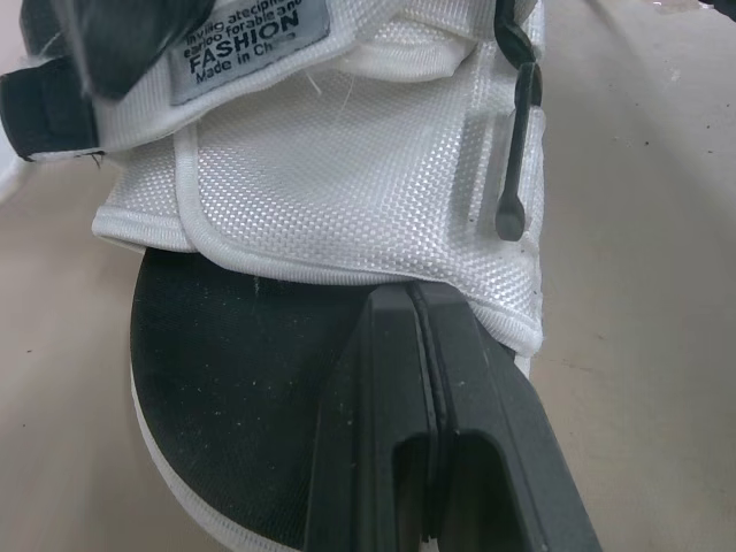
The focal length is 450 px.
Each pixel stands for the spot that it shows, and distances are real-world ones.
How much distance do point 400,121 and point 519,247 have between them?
0.132 feet

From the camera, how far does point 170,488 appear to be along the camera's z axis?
0.090 meters

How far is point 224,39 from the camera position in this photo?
89 millimetres

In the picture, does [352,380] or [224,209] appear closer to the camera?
[352,380]

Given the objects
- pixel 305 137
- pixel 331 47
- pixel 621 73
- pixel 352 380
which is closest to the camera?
pixel 352 380

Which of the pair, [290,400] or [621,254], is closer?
[290,400]

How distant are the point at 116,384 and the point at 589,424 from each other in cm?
11.3

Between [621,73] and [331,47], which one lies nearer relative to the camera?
[331,47]

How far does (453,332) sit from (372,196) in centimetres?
4.0

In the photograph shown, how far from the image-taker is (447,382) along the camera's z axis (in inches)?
2.39

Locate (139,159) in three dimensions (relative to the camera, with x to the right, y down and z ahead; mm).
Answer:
(-56, -29, 110)

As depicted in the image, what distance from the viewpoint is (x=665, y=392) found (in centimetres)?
10.2

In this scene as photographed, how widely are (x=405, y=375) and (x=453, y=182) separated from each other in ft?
0.159

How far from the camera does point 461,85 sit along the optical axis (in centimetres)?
10.3

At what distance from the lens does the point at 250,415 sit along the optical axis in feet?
0.297

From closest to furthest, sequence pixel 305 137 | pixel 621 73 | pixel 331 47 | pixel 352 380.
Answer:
pixel 352 380 → pixel 331 47 → pixel 305 137 → pixel 621 73

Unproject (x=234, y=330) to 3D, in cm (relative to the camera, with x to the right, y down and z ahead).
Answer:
(-3.0, 1.2, 9.9)

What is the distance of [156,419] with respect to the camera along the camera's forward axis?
0.094 m

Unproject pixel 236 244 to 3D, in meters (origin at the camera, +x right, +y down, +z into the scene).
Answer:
(-0.029, -0.007, 0.098)

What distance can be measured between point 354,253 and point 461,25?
5.3 centimetres

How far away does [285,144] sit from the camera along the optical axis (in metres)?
0.108

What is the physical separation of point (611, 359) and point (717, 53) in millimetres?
171

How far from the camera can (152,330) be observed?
0.105 meters
